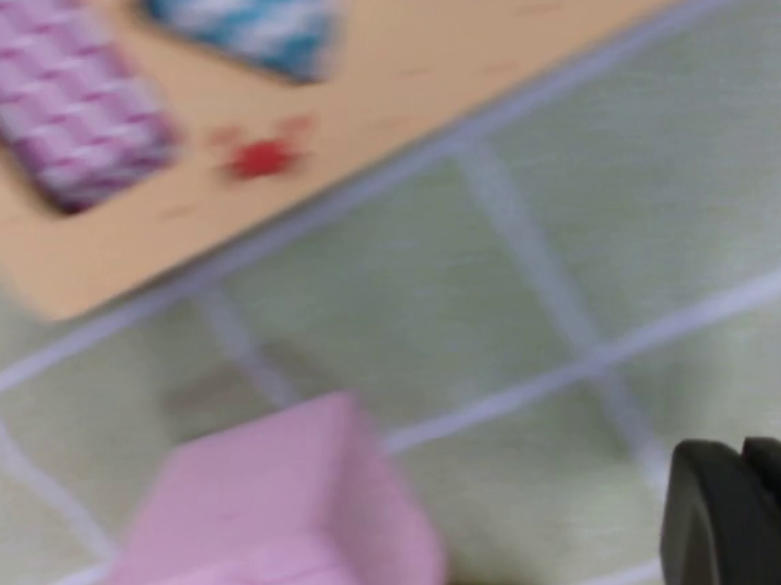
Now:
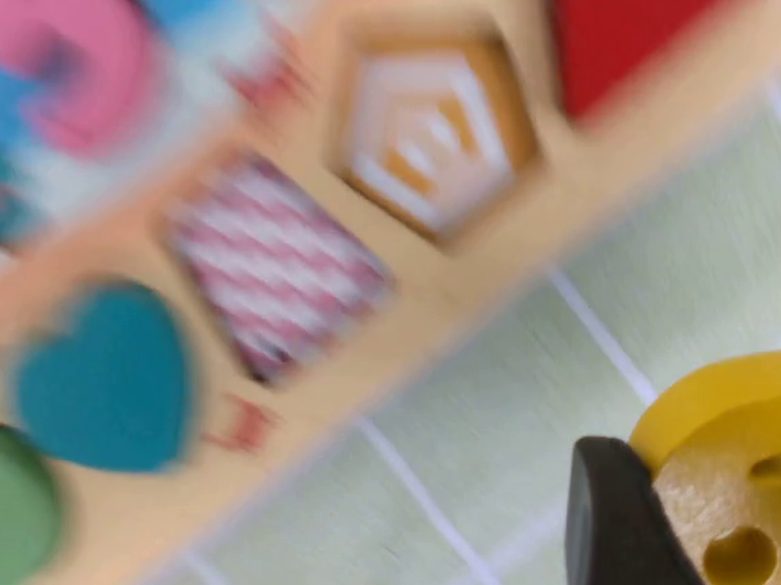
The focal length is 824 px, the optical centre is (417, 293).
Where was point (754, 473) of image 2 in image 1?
out of view
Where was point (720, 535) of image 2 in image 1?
out of view
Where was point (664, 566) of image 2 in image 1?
on the gripper
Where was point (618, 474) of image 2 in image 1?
on the gripper
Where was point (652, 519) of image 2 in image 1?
on the gripper
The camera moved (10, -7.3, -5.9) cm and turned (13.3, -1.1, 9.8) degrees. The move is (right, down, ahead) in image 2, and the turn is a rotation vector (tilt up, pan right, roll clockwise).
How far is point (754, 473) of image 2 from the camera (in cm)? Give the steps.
In image 1: out of view, so can't triangulate
Estimated depth ≈ 11.2 cm
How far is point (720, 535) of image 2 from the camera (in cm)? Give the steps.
In image 1: out of view, so can't triangulate
Estimated depth ≈ 11.4 cm
